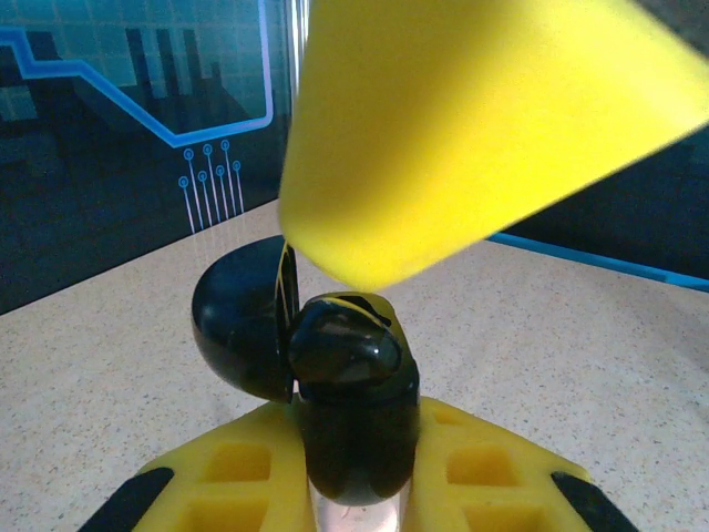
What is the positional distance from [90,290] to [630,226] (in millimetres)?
744

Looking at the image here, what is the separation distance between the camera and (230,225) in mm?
734

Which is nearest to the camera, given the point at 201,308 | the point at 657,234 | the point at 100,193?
the point at 201,308

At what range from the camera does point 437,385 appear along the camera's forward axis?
0.401 metres

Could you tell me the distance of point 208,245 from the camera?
66.3 centimetres

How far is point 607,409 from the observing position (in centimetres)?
37.4

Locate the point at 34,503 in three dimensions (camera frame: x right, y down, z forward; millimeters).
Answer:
(-222, 166, 298)

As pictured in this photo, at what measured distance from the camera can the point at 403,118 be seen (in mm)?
37

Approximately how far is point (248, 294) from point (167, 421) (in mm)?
352

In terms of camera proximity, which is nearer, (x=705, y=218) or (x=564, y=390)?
(x=564, y=390)

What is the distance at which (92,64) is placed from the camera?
1.692 ft

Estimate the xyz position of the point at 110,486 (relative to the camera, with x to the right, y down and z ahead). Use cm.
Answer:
(-17.7, 16.0, 30.9)

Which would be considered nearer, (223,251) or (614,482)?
(614,482)

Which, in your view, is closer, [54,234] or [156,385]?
[156,385]

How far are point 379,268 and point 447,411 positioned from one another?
42mm

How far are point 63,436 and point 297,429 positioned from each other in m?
0.376

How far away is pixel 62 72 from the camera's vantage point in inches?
19.39

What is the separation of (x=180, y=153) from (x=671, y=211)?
707 mm

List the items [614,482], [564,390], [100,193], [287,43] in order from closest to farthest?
[614,482] < [564,390] < [100,193] < [287,43]

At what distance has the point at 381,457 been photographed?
65 mm

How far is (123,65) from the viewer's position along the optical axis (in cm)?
54.7

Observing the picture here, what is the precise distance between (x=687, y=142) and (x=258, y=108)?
2.102 feet

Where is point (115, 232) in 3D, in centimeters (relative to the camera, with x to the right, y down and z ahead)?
(-33.0, -4.6, 59.1)
